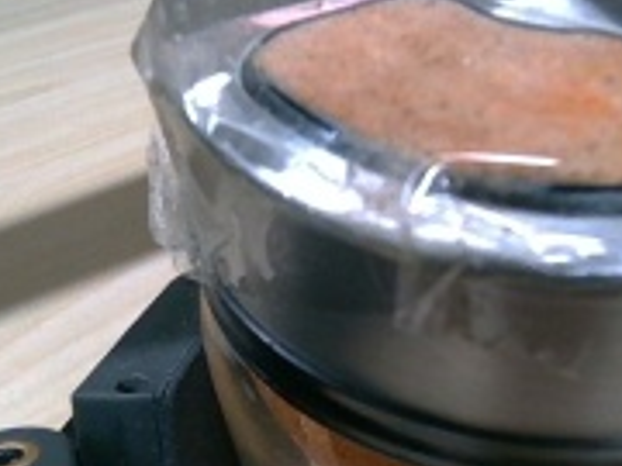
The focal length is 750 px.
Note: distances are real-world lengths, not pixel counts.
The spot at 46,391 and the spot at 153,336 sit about 151 mm from each other.
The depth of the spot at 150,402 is 74 mm.
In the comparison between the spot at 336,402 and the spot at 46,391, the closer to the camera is the spot at 336,402.
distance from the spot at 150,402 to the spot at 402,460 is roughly 26 mm
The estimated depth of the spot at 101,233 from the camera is 276 mm.
